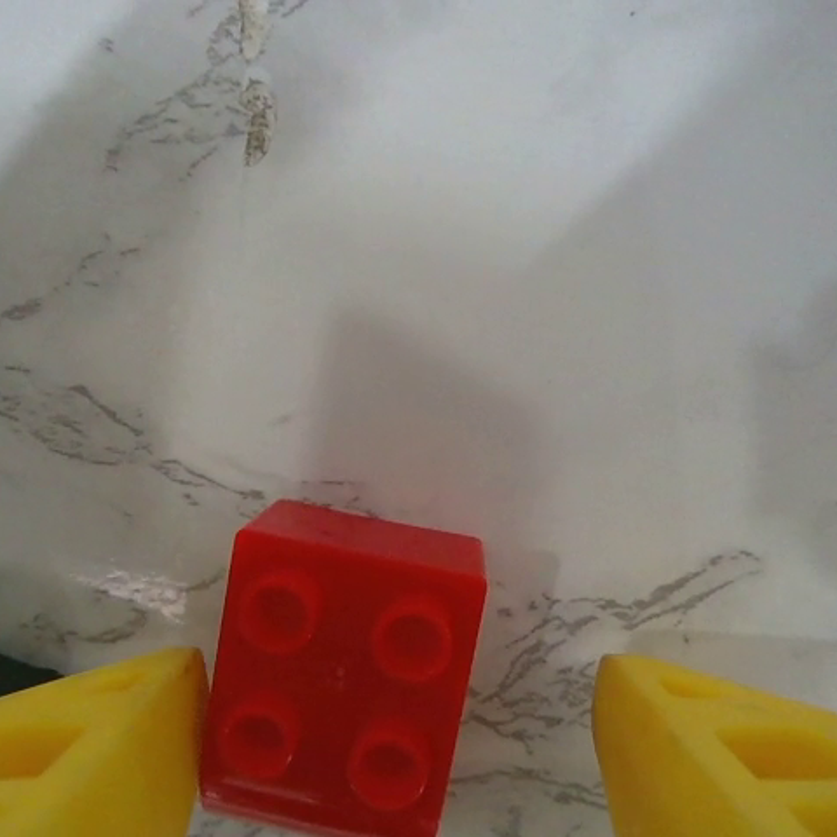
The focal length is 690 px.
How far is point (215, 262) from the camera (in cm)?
10.0
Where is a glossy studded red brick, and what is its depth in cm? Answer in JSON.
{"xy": [351, 623], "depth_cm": 8.5}
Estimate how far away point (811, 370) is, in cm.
9.4
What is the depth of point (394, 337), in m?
0.099
